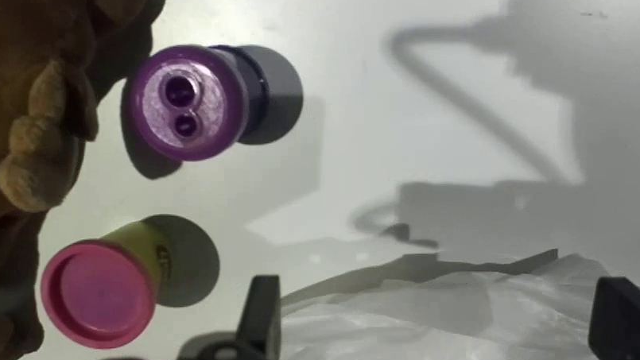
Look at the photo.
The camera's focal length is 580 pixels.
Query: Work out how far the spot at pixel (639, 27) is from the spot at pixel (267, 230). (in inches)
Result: The distance from the spot at pixel (639, 27) to the spot at pixel (267, 230) is 7.7 in.
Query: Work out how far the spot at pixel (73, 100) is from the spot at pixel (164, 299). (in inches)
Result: The distance from the spot at pixel (73, 100) to the spot at pixel (164, 299) is 4.9 in.
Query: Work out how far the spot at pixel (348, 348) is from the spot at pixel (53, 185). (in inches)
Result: The distance from the spot at pixel (348, 348) to the spot at pixel (53, 185) is 5.5 in.
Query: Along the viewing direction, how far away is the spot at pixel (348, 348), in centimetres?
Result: In this image, the depth of the spot at pixel (348, 348) is roughly 25.9 cm.
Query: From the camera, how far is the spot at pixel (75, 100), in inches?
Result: From the viewpoint of this photo, the spot at pixel (75, 100) is 9.3 in away.
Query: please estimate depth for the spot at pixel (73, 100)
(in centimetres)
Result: In camera coordinates, the spot at pixel (73, 100) has a depth of 23.6 cm.
